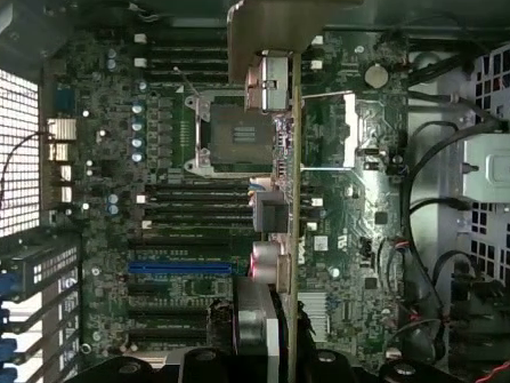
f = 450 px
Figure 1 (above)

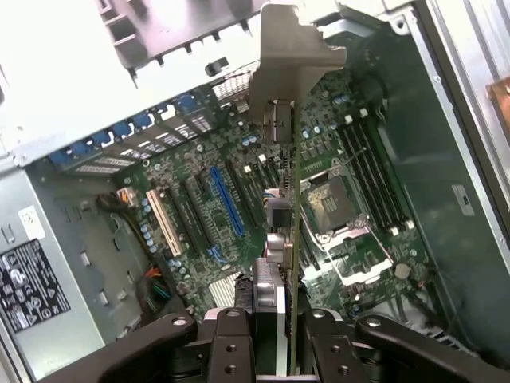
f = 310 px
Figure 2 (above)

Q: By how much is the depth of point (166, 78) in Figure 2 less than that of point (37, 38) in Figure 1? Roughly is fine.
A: 6 cm
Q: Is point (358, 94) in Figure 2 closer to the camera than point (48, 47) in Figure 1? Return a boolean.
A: False
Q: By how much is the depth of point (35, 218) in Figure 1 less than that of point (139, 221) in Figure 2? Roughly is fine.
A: 5 cm
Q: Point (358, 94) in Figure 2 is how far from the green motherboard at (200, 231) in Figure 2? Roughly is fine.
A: 26 cm
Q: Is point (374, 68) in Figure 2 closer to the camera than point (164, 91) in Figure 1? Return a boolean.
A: True
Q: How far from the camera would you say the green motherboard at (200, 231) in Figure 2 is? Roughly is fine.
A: 39 cm
